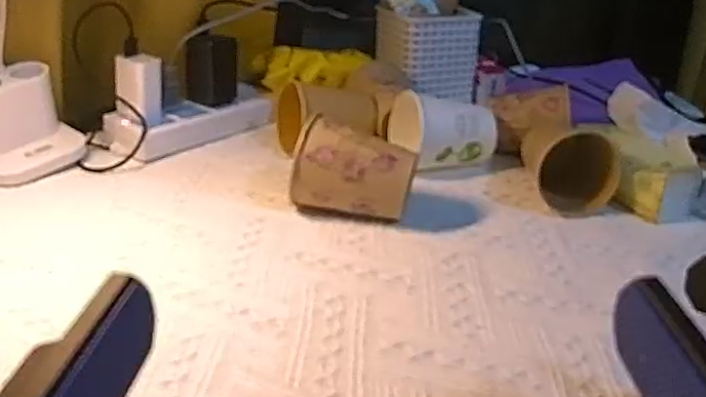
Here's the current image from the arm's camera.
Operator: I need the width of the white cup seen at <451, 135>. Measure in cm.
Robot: Around 5.8 cm.
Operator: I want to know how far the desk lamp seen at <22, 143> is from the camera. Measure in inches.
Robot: Around 18.3 in.
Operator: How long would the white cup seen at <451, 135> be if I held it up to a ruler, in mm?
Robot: Around 99 mm.
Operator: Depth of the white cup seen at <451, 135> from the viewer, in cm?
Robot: Around 51.5 cm.
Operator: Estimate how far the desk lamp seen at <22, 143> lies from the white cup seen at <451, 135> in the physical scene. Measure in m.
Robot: Around 0.382 m.
